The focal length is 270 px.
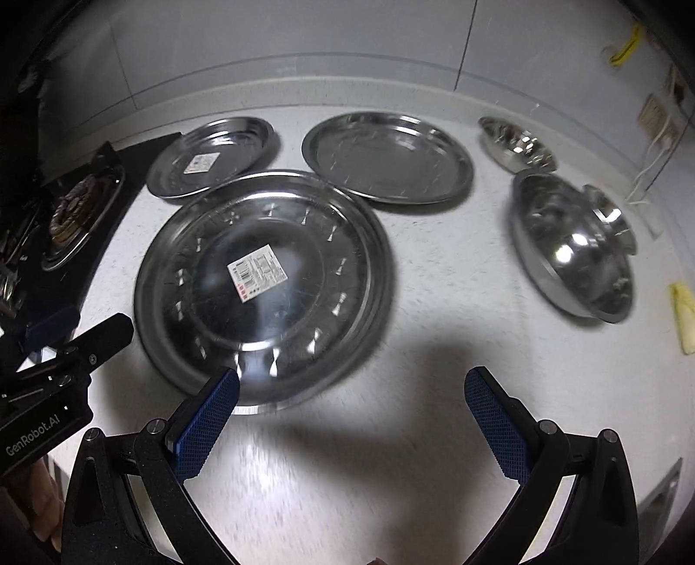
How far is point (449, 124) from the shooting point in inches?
12.82

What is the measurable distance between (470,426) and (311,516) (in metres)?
0.122

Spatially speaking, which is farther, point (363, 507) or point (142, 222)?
point (142, 222)

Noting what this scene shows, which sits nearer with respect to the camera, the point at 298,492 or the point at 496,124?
the point at 298,492

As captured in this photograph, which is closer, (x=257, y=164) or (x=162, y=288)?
(x=162, y=288)

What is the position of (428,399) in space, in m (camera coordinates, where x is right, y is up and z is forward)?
(0.053, -0.070, 0.163)

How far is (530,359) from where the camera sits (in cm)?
17.6

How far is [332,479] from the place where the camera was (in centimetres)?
13.8

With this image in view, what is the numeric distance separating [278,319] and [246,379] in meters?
0.048

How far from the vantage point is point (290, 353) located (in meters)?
0.173

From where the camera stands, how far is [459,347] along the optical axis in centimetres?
18.0

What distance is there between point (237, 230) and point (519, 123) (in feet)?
1.457

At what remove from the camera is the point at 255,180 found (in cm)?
22.7

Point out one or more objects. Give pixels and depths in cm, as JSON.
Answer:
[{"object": "large plate", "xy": [260, 281], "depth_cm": 19.9}, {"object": "bench", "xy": [434, 348], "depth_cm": 18.0}]

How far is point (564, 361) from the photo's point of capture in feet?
0.571

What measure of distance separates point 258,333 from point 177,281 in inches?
3.56

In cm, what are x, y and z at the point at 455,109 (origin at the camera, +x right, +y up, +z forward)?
(16.2, 28.0, 31.5)

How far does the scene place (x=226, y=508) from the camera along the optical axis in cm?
12.2
